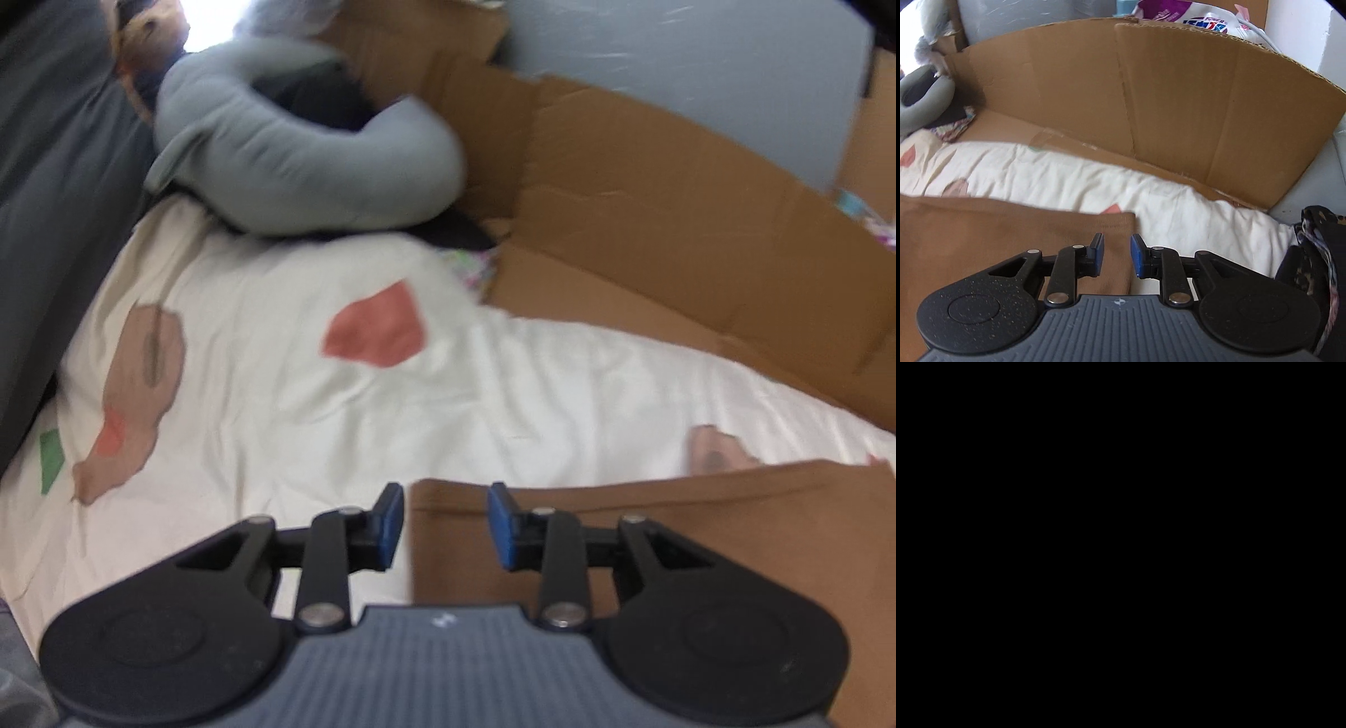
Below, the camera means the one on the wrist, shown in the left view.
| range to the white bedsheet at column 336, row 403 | 23 cm. |
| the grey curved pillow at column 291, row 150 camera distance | 22 cm. |
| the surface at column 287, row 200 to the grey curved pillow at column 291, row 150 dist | 3 cm. |
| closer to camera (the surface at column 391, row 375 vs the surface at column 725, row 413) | The surface at column 391, row 375. |
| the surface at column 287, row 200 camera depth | 24 cm. |
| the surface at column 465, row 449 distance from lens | 24 cm. |
